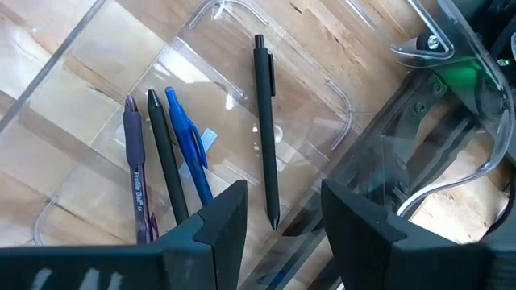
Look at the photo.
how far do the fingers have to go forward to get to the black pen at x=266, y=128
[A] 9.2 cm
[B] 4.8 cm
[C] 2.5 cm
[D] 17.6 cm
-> A
